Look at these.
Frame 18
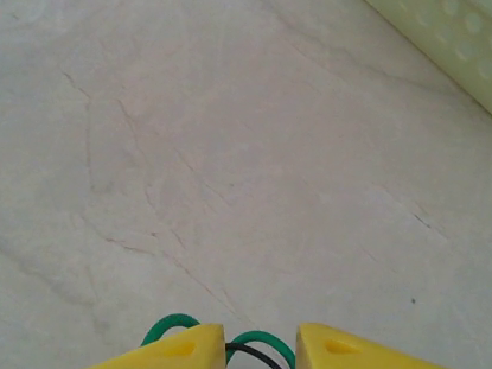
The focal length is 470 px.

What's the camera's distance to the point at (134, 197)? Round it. 20 centimetres
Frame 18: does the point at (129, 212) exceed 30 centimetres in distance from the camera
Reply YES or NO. NO
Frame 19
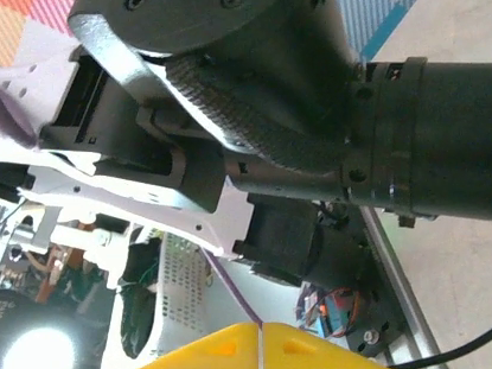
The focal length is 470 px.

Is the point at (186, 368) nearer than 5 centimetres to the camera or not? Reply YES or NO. NO
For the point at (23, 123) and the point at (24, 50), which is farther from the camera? The point at (24, 50)
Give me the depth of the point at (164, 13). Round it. 11 centimetres
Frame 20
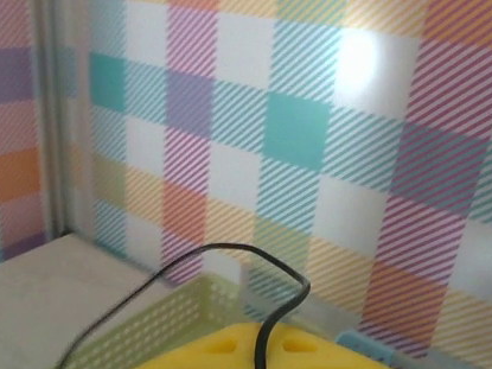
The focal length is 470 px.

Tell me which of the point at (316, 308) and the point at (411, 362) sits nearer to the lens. The point at (411, 362)
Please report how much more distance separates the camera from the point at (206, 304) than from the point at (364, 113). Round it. 14 centimetres
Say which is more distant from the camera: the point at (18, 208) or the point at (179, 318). The point at (18, 208)
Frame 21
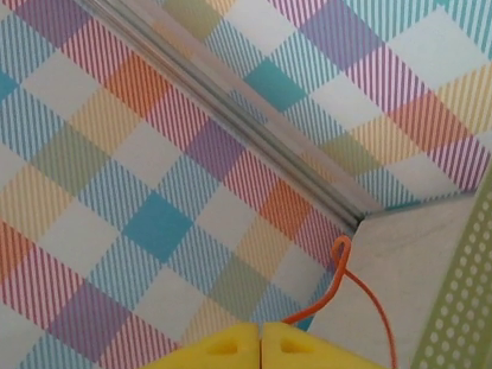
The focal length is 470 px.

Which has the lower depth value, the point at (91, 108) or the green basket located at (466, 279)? The green basket located at (466, 279)
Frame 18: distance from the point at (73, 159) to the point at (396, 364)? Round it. 18 centimetres
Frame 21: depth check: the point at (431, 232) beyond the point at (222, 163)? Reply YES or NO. NO
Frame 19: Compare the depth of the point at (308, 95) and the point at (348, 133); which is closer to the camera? The point at (308, 95)
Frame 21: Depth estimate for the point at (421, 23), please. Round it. 52 centimetres
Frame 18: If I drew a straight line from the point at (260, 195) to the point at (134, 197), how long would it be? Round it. 5 centimetres
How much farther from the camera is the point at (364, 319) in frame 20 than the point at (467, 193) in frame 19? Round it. 45 centimetres
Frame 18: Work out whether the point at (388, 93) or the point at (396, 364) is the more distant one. The point at (388, 93)
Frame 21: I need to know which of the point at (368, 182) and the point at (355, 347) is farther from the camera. The point at (368, 182)
